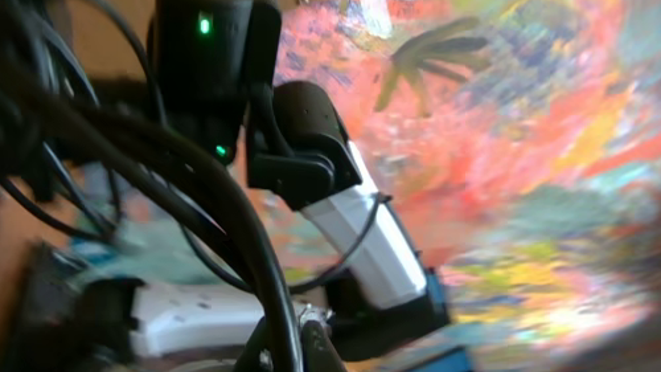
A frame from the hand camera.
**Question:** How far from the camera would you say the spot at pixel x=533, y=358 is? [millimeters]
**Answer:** 2981 mm

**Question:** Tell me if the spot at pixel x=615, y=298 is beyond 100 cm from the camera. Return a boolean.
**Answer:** true

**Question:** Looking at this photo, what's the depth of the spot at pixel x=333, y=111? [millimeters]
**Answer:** 322 mm

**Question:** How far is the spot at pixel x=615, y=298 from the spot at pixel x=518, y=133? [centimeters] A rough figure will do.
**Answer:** 172 cm

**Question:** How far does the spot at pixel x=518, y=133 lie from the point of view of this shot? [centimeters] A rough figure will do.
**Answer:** 123 cm

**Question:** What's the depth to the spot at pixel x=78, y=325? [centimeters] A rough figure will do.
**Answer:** 39 cm

